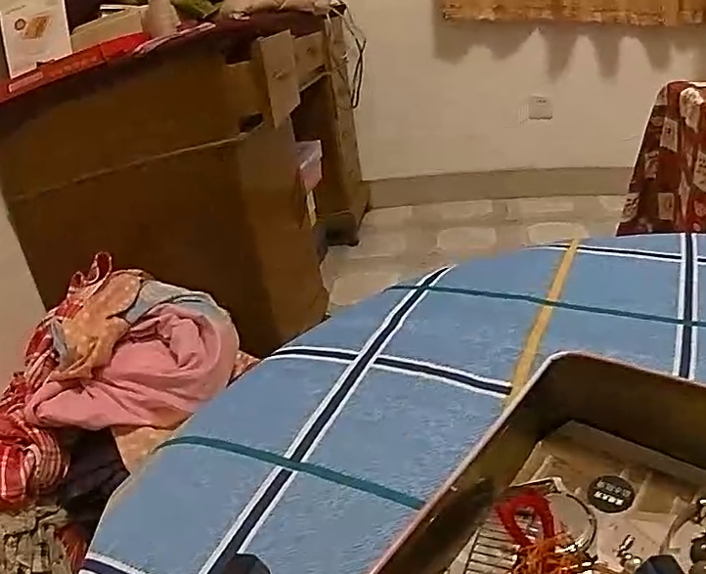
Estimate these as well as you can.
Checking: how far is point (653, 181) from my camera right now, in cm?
129.0 centimetres.

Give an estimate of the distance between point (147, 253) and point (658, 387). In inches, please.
44.1 inches.

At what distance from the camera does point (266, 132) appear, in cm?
116.4 centimetres.

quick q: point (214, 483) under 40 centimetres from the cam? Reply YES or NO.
YES.

